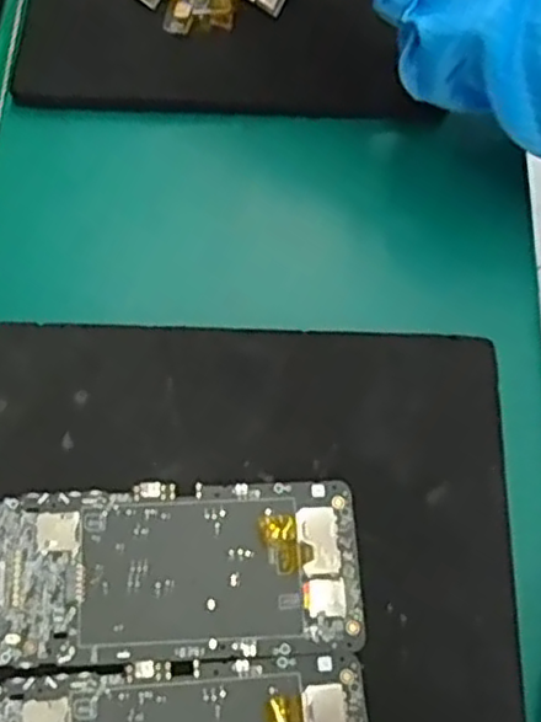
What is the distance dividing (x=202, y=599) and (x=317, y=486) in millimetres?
70

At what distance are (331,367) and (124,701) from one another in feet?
0.57

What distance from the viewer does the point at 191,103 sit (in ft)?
1.59

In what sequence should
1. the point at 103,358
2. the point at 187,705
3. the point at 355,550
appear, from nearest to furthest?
the point at 187,705, the point at 355,550, the point at 103,358

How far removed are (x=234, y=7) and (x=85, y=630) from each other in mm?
373

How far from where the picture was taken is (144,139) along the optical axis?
1.567 ft

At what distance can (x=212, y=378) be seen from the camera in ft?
1.21

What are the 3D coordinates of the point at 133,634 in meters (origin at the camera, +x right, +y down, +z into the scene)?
(-0.055, 0.110, 0.313)

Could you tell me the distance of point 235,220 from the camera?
0.47 m

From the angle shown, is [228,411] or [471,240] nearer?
[228,411]

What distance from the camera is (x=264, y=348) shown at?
38.1 centimetres

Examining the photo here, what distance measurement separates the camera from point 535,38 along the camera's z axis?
39.0cm

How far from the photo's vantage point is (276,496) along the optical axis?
343 millimetres

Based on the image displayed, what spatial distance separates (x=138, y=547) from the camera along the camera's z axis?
33.0 centimetres

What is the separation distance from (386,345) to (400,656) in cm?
14.2

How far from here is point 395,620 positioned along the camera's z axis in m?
0.33

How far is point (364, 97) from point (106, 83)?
147 millimetres

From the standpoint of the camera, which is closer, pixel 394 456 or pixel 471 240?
pixel 394 456

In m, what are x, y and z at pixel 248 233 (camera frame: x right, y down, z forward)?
(-0.013, -0.070, 0.474)

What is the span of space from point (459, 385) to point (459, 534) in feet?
0.23

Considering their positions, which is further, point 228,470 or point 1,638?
point 228,470

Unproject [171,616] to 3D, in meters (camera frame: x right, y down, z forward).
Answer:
(-0.040, 0.105, 0.317)

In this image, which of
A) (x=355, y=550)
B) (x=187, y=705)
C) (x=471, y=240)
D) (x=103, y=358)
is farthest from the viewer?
(x=471, y=240)
